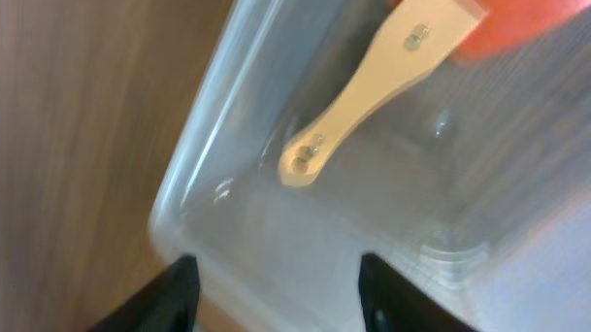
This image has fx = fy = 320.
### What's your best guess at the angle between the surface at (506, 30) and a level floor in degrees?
16°

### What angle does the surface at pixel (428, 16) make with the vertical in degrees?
84°

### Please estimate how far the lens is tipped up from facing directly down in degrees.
26°

